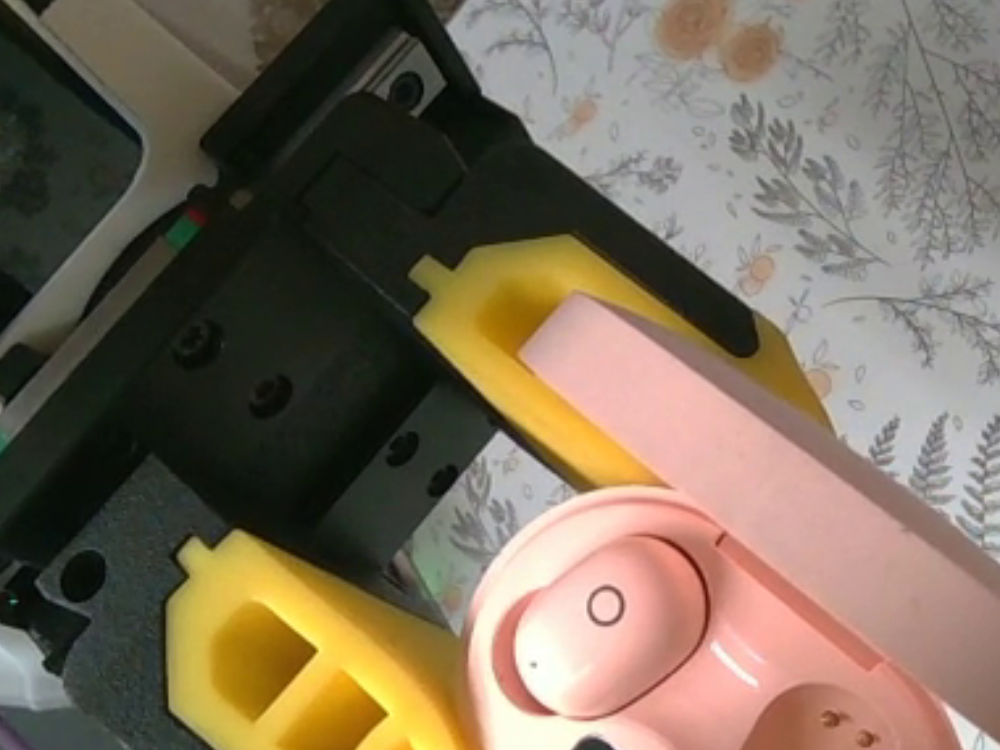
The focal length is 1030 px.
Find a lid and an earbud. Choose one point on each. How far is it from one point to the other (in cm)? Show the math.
Lid: pixel (838, 530), depth ≈ 6.9 cm
Earbud: pixel (617, 622), depth ≈ 10.2 cm
Offset in the image plane ≈ 1.9 cm
Depth offset = 10.2 - 6.9 = 3.3 cm
Total distance = √(offset in the image plane² + depth offset²) = √(1.9² + 3.3²) = 3.8 cm
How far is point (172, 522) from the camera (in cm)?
11.5
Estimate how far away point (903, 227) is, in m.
0.39
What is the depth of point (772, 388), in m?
0.12
